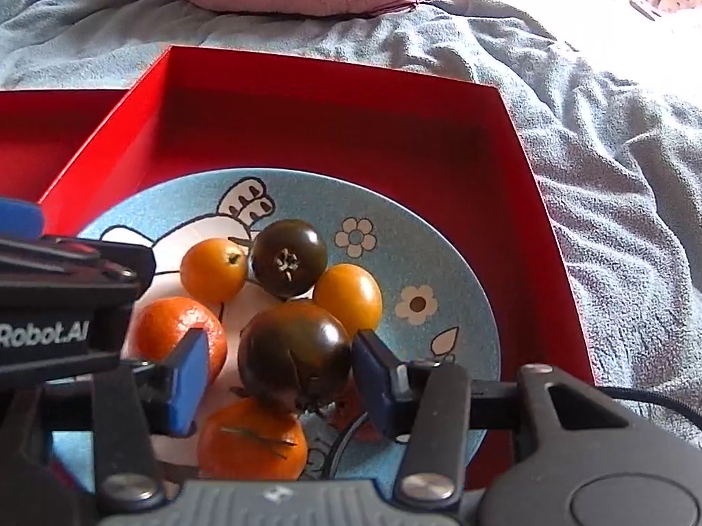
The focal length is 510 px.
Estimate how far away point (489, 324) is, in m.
0.210
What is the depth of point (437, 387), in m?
0.086
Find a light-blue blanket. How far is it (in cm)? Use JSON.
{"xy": [688, 235], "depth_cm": 29.0}
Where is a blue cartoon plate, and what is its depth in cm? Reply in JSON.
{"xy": [437, 309], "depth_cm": 23.8}
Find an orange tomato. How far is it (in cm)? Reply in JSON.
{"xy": [251, 440], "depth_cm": 16.7}
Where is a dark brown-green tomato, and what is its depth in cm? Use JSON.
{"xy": [289, 254], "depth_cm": 23.5}
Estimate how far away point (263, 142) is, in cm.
34.9
